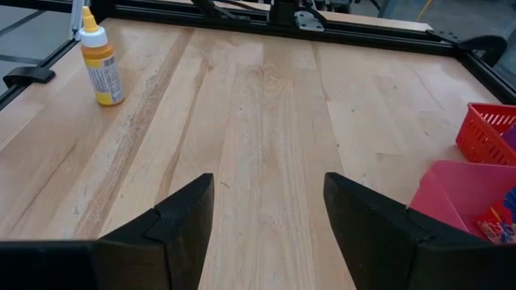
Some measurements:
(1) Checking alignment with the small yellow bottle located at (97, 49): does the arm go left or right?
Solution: left
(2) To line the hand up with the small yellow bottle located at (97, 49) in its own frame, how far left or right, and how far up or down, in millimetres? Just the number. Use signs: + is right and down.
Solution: -174, -38
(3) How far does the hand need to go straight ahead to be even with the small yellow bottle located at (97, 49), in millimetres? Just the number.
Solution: 232
